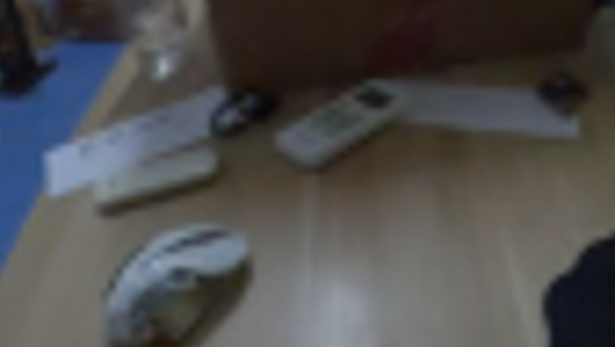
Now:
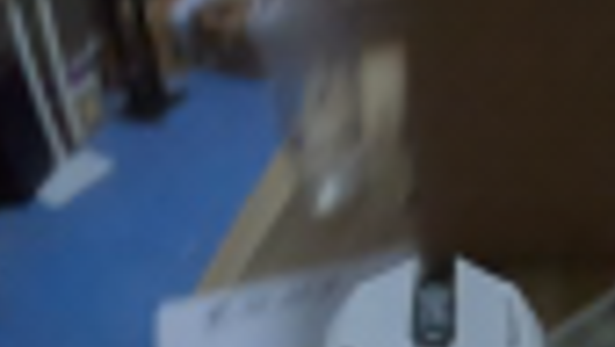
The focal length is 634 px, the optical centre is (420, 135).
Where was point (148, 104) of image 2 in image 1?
[22, 78]
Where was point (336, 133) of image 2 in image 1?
[165, 22]
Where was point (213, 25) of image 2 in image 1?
out of view
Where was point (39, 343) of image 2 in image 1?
out of view
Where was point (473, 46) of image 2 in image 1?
out of view
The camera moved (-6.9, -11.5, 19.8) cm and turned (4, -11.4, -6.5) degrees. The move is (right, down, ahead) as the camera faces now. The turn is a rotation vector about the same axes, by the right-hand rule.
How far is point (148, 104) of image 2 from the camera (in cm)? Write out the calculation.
In image 1: (22, 78)
Lens distortion: too large to triangulate
Depth ≈ 248.7 cm
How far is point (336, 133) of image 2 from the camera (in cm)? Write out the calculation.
In image 1: (165, 22)
Lens distortion: too large to triangulate
Depth ≈ 55.1 cm
